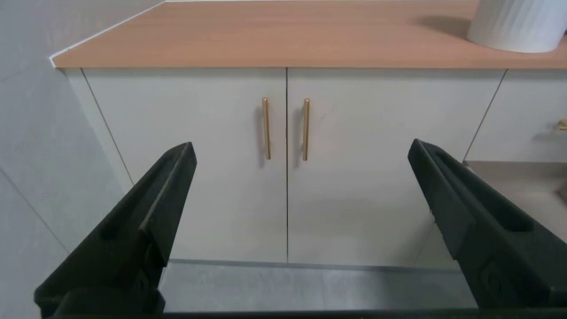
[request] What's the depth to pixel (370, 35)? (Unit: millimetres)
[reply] Its depth is about 660mm.
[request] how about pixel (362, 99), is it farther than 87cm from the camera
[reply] No.
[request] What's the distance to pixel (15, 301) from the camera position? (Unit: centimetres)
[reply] Roughly 50.4cm from the viewpoint.
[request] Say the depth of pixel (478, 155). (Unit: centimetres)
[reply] Around 66.3cm.
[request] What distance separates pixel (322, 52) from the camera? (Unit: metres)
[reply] Depth: 0.552m.
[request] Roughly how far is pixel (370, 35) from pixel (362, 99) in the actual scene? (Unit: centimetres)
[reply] It's about 18.8cm.
